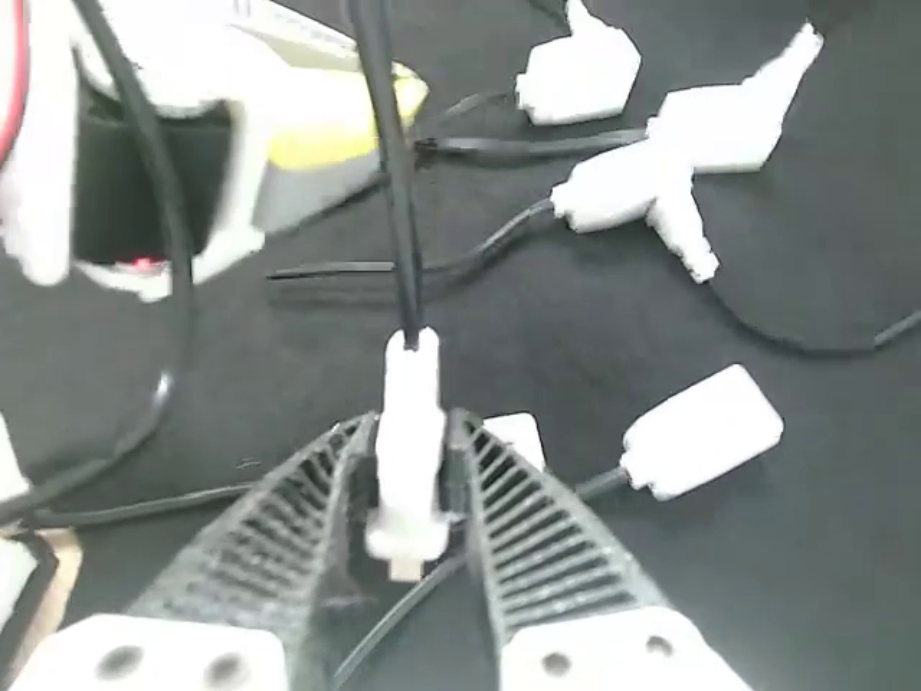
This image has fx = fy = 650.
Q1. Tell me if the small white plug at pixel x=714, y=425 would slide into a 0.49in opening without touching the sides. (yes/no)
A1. no

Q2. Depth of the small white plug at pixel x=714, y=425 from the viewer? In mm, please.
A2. 232mm

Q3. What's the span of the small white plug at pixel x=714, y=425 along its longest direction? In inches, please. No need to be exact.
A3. 2in

